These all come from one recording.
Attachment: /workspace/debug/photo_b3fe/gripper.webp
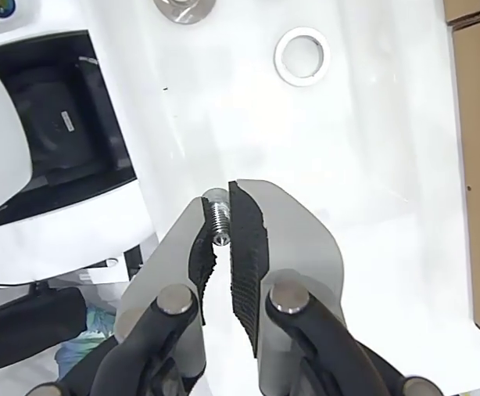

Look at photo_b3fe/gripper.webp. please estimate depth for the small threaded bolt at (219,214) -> 0.127 m.
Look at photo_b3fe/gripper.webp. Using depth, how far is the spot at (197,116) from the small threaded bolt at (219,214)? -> 0.246 m.
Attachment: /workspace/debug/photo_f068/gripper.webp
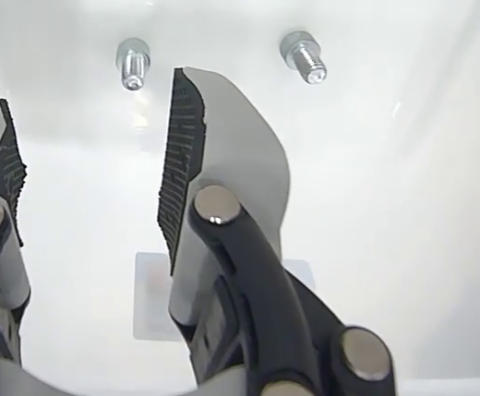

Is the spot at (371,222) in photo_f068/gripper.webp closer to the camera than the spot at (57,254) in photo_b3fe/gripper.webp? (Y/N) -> Y.
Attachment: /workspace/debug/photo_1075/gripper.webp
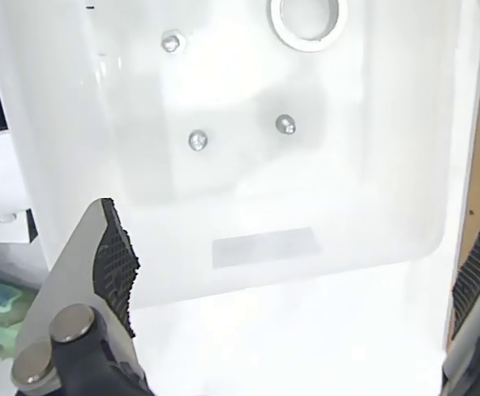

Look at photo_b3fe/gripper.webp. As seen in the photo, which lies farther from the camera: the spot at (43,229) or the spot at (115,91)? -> The spot at (43,229).
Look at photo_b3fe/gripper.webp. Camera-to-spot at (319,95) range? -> 0.351 m.
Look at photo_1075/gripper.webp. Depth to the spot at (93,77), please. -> 0.253 m.
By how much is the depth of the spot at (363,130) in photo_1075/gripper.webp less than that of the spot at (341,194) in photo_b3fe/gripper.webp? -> 0.098 m.
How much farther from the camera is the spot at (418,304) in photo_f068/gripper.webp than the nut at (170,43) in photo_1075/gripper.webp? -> 0.071 m.
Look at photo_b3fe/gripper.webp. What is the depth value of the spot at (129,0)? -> 0.331 m.
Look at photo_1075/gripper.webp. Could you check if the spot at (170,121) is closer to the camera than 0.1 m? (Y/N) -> N.
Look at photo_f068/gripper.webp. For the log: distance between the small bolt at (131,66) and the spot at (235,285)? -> 0.099 m.
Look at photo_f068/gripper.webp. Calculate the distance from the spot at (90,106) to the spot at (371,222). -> 0.156 m.
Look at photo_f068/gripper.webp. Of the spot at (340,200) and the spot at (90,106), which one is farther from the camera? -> The spot at (340,200).
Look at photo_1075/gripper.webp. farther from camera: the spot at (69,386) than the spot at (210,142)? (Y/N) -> N.
